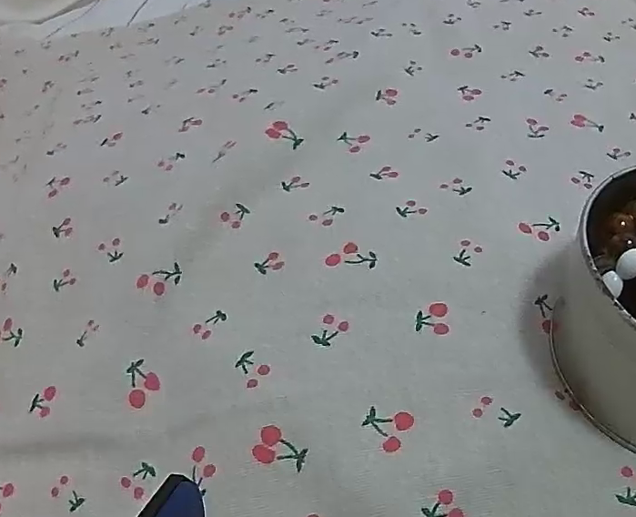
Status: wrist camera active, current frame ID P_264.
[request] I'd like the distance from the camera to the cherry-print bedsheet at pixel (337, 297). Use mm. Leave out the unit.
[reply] 202
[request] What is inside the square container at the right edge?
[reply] The container is round, with brown and white items inside.
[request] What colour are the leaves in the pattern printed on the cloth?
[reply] The printed leaves are dark green.
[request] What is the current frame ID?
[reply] The current frame ID is P_264.
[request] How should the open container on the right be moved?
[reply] Keep it upright to avoid spilling.
